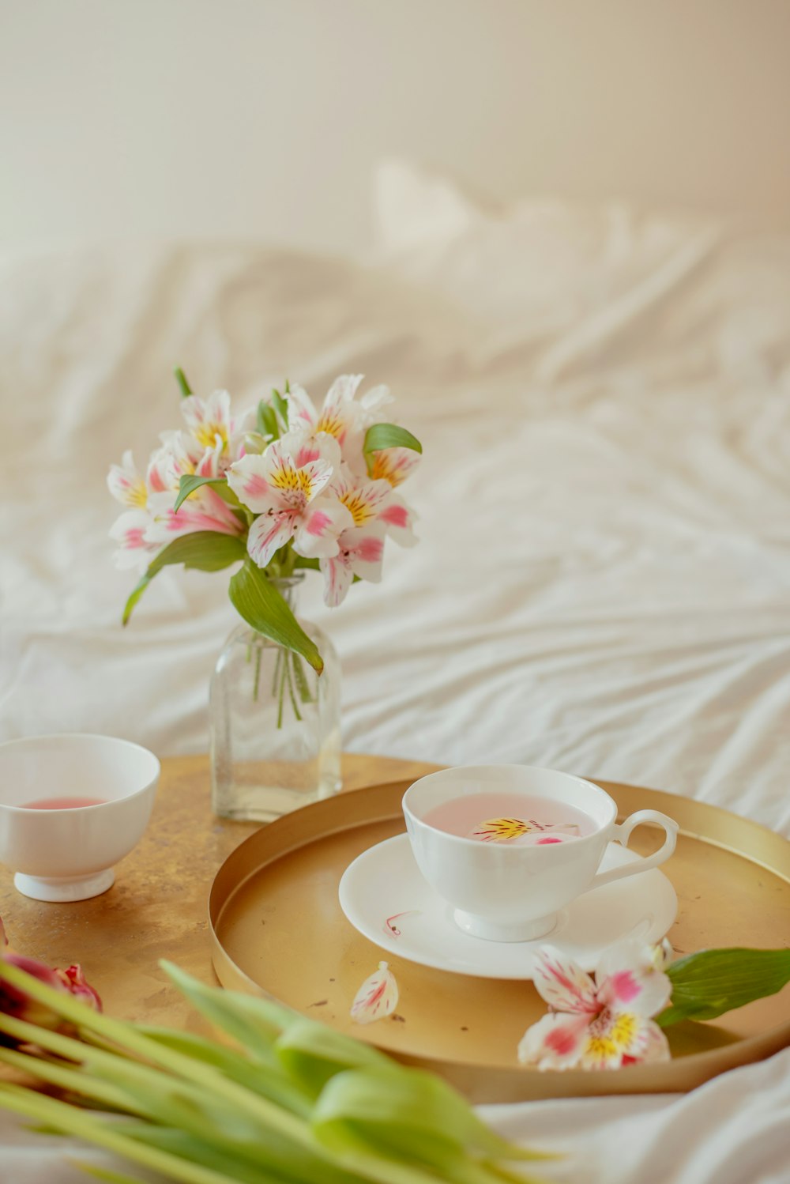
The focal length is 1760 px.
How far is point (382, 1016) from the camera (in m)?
0.79
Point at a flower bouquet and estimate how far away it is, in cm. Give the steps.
Pixel: (271, 540)
Edge pixels: (268, 817), (275, 391)
Apparent size = sqrt((275 - 268)**2 + (817 - 391)**2) = 426 px
Physical size ~ 23.0 cm
Distance from the camera = focal length * physical size / apparent size = 1760 * 23.0 / 426 = 95.0 cm
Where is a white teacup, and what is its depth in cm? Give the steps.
Pixel: (517, 869)
Edge pixels: (413, 850), (673, 848)
Apparent size = sqrt((673 - 413)**2 + (850 - 848)**2) = 260 px
Physical size ~ 12.0 cm
Distance from the camera = focal length * physical size / apparent size = 1760 * 12.0 / 260 = 81.2 cm
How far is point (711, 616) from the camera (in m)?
1.34
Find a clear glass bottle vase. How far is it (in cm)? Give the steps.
Pixel: (272, 724)
Edge pixels: (265, 820), (289, 577)
Apparent size = sqrt((289 - 265)**2 + (820 - 577)**2) = 244 px
Physical size ~ 13.8 cm
Distance from the camera = focal length * physical size / apparent size = 1760 * 13.8 / 244 = 99.5 cm
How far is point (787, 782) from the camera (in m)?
1.06
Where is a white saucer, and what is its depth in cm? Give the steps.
Pixel: (442, 941)
Edge pixels: (342, 908), (673, 920)
Apparent size = sqrt((673 - 342)**2 + (920 - 908)**2) = 331 px
Physical size ~ 15.8 cm
Distance from the camera = focal length * physical size / apparent size = 1760 * 15.8 / 331 = 84.0 cm
